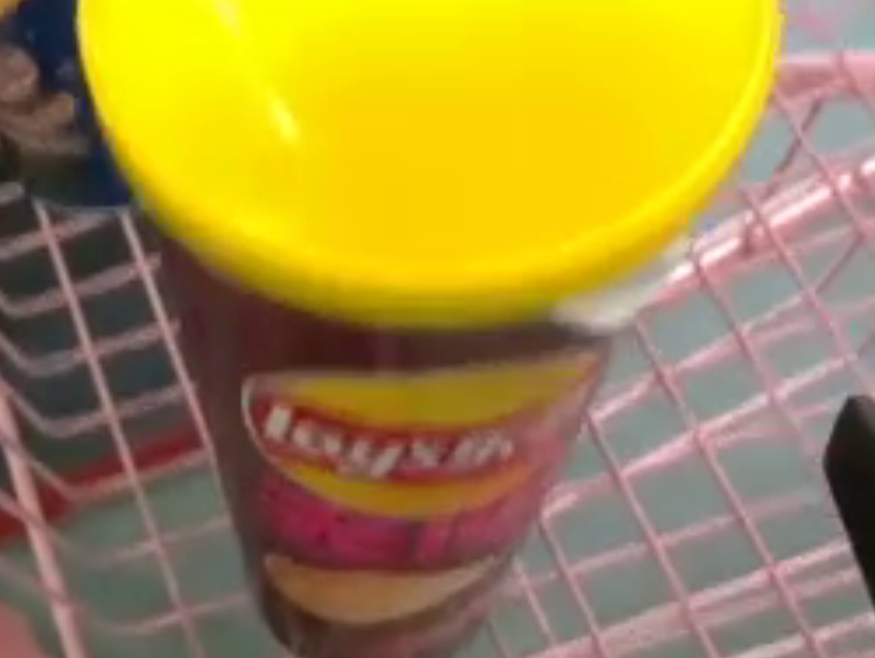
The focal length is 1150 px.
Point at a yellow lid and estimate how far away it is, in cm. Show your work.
Pixel: (432, 40)
Edge pixels: (92, 85), (768, 85)
Size in pixels = 768 - 92 = 676 px
True size ≈ 6.3 cm
Depth = focal length · true size / size in pixels = 1150 · 6.3 / 676 = 10.7 cm
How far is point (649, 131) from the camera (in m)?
0.102
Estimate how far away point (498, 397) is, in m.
0.127
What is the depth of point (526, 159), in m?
0.101
